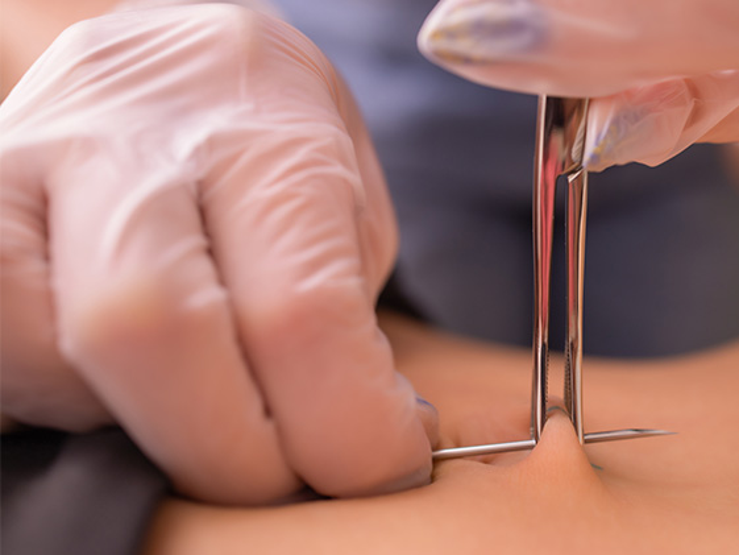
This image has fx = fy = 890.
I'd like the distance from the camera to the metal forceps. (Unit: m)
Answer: 0.125
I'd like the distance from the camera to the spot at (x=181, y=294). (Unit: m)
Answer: 0.098
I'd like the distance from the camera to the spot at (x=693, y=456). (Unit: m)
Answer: 0.139
